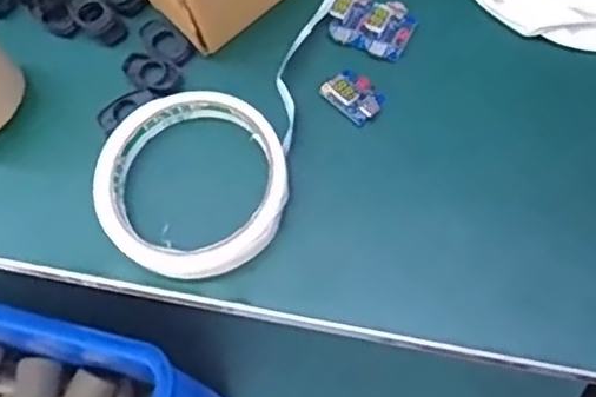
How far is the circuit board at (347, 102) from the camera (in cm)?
37.9
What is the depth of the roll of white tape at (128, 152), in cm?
36.0
